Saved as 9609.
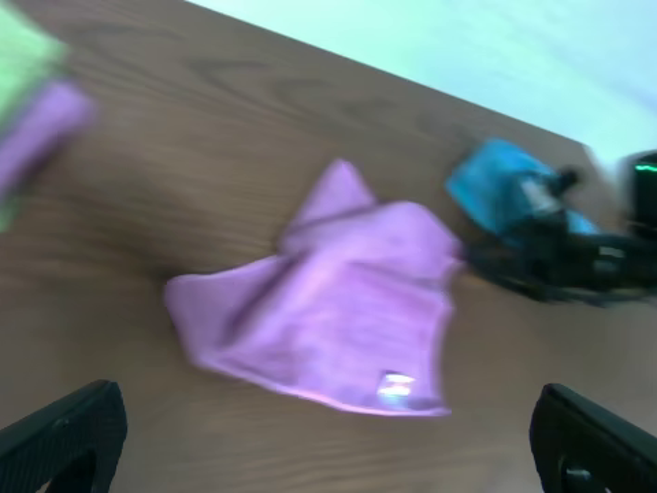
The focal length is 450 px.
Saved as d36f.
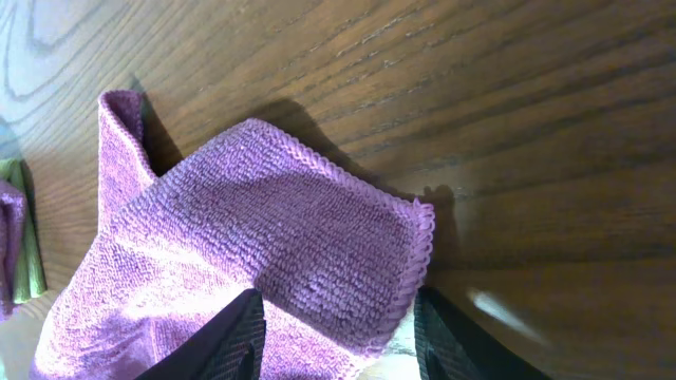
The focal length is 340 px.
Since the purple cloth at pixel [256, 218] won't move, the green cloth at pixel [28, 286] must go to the right in the image to meet it.
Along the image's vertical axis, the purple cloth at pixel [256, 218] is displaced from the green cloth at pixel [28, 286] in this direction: up.
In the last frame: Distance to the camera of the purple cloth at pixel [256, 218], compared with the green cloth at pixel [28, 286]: closer.
